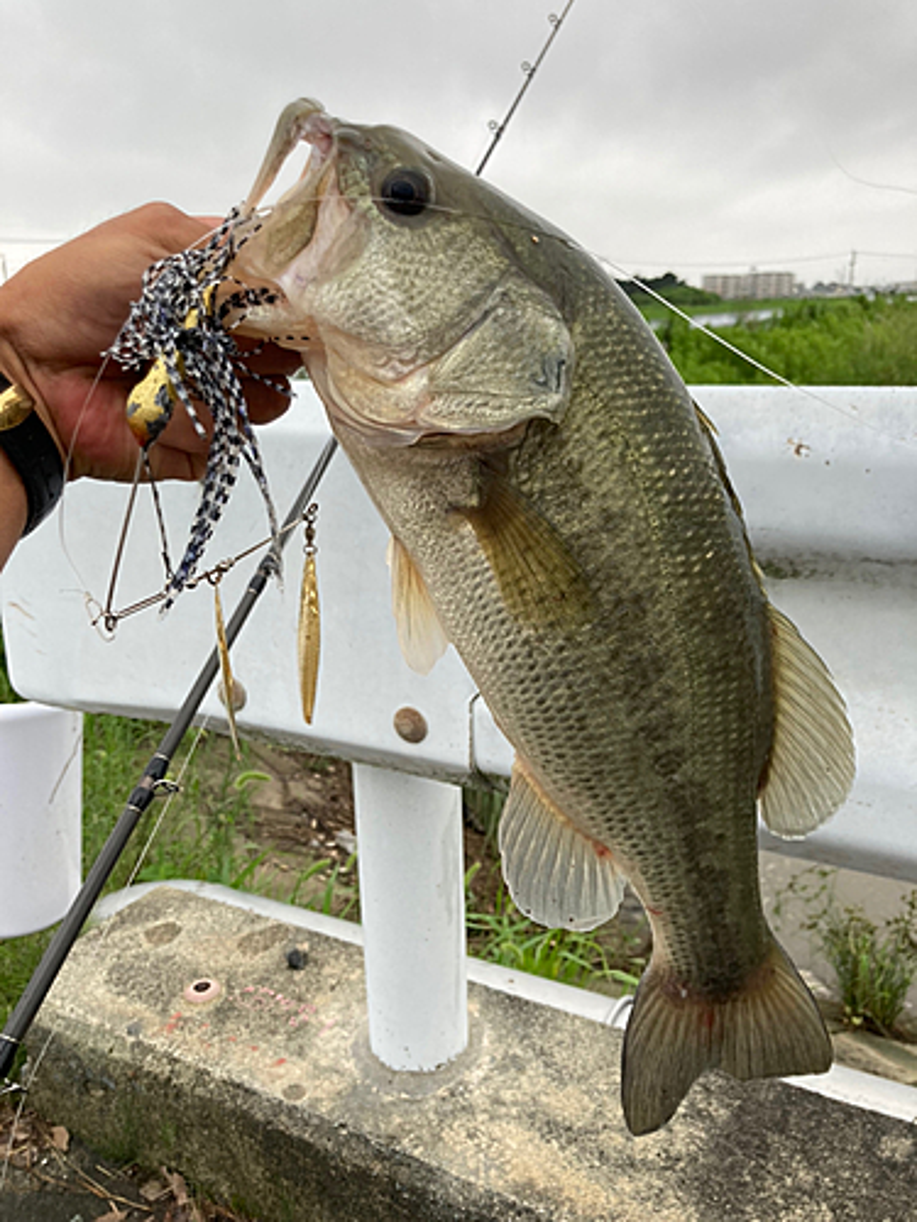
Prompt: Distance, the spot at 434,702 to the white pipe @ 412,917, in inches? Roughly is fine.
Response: Approx. 13 inches

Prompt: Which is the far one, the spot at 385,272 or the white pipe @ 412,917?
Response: The white pipe @ 412,917

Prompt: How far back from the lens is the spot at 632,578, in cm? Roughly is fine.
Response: Approx. 94 centimetres

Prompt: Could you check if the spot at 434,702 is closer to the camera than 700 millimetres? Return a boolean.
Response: False

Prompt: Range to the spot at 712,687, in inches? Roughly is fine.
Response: Approx. 38 inches

